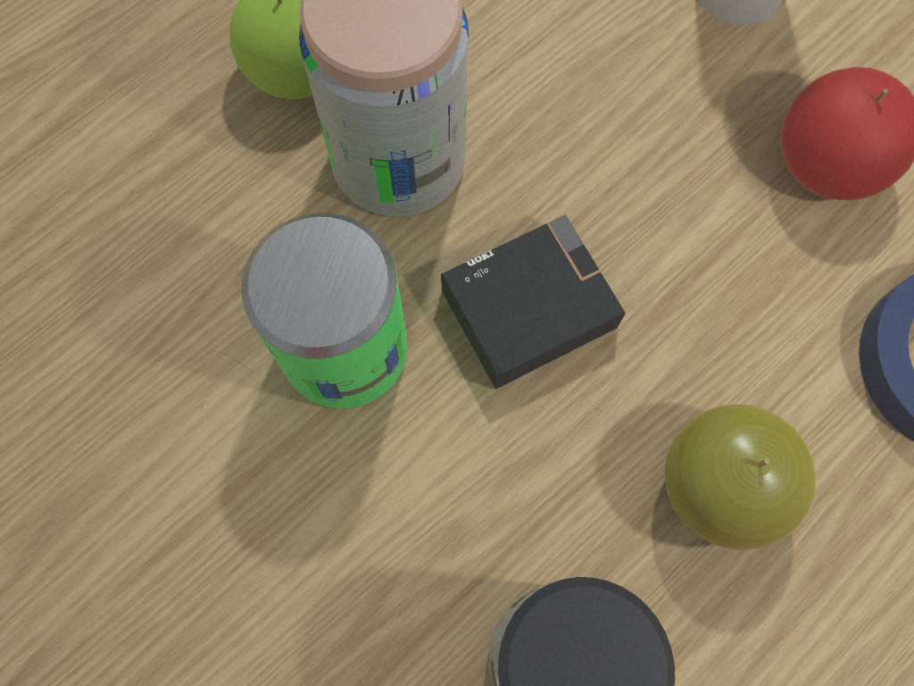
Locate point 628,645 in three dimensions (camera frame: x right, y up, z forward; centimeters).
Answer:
(7.2, -12.6, 37.1)

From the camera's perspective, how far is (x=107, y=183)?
0.56 m

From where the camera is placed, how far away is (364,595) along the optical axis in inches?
19.01

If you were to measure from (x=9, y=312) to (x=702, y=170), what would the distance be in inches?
17.02

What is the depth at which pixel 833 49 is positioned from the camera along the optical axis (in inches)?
23.17

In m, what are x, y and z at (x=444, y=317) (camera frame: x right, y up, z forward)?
(-0.007, 0.015, 0.531)

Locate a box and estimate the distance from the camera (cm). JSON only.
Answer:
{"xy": [531, 301], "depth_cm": 50.4}

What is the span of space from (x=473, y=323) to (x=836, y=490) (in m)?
0.23

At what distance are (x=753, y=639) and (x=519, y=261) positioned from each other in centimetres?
24.2

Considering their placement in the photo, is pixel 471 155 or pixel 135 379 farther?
pixel 471 155

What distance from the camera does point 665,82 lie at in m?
0.58

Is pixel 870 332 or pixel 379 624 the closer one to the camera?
pixel 379 624

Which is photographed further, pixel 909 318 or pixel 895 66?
pixel 895 66

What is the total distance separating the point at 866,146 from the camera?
1.622 ft

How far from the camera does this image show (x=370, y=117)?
0.44 meters

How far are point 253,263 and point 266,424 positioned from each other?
12.3cm

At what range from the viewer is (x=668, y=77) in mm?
582

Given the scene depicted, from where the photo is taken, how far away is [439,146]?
483 millimetres
